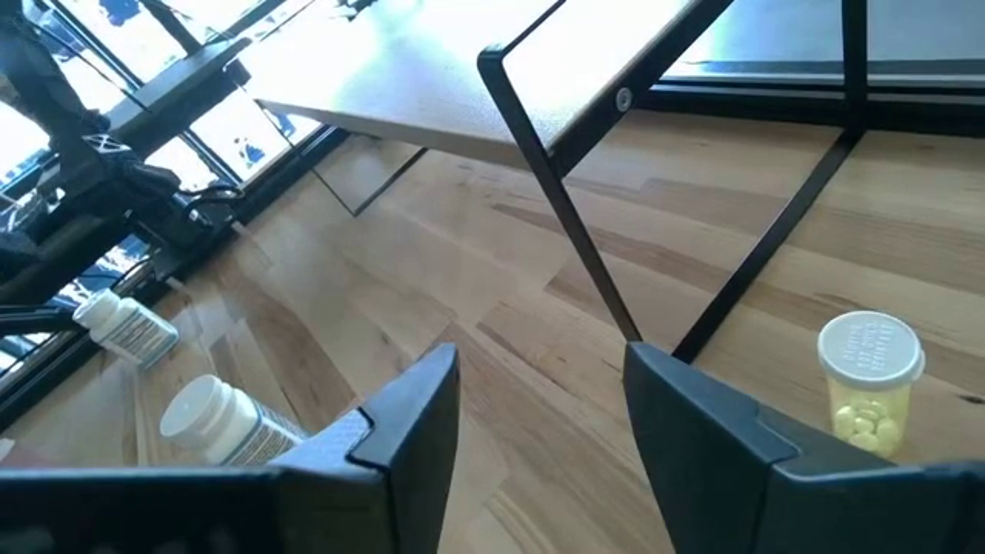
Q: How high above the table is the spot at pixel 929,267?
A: The spot at pixel 929,267 is 0 mm above the table.
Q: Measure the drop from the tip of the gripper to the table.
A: To bring its tips level with the table, the hand must descend 145 mm.
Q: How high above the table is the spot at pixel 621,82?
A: The spot at pixel 621,82 is 152 mm above the table.
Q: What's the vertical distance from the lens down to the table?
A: The camera is 230 mm above the table.
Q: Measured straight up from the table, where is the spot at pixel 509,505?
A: Relative to the table, the height of the spot at pixel 509,505 is 0 mm.
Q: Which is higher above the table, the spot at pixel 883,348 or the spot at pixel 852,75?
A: The one that's higher is the spot at pixel 883,348.
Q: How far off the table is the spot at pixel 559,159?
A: Measured up from the table, the spot at pixel 559,159 is at 146 mm.
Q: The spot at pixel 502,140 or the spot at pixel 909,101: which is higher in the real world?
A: The one that's higher is the spot at pixel 502,140.
